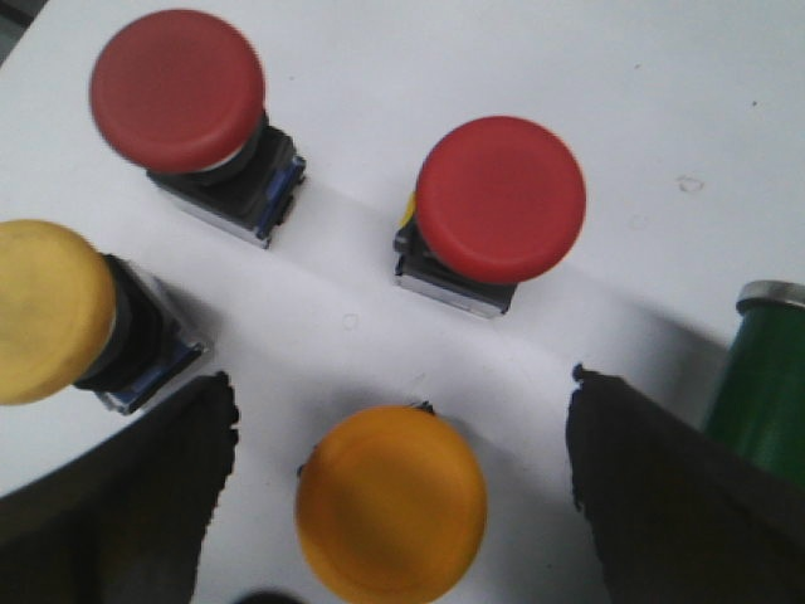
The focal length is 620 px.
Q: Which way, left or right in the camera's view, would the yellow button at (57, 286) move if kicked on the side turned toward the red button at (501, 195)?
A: left
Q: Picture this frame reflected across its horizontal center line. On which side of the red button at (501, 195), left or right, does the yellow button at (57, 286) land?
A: left
